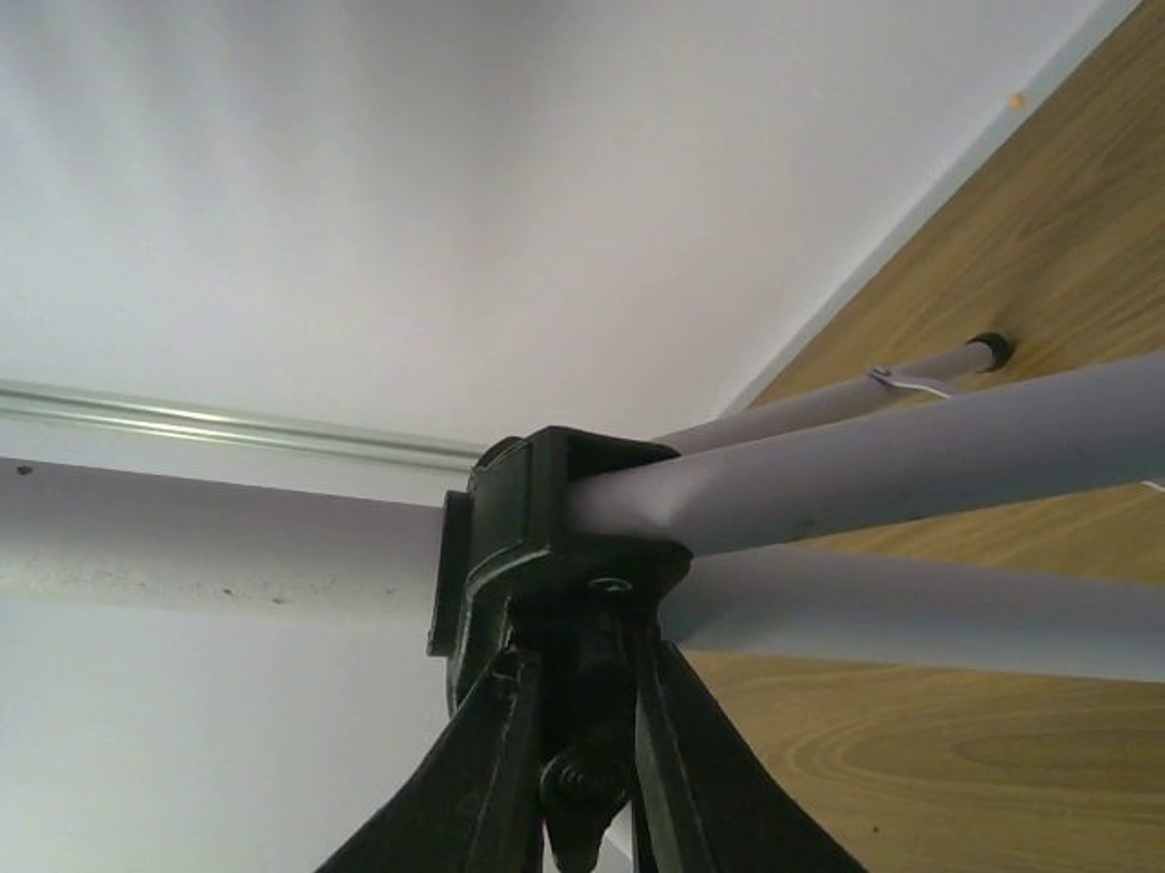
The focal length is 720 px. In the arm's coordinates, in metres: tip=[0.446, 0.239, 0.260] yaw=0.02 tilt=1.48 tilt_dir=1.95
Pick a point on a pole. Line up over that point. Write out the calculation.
Pole: pixel (1082, 428)
Spot straight below the gripper: (589, 683)
Error right in the picture ~ 0.051 m
Error up in the picture ~ 0.011 m
Picture right, in the arm's axes = (cos(yaw), sin(yaw)) = (cos(0.02), sin(0.02)) = (1.000, 0.020)
Picture up, in the arm's axes = (-sin(yaw), cos(yaw)) = (-0.020, 1.000)
Move = error right * picture right + error up * picture up = 0.051 * (1.000, 0.020) + 0.011 * (-0.020, 1.000) = (0.051, 0.012) m
New position = tip + move = (0.446, 0.239) + (0.051, 0.012) = (0.497, 0.251) m
Distance to move = sqrt(0.051**2 + 0.012**2) = 0.052 m
Already lined up (within 0.02 m)? 0.052 >= 0.02, so no
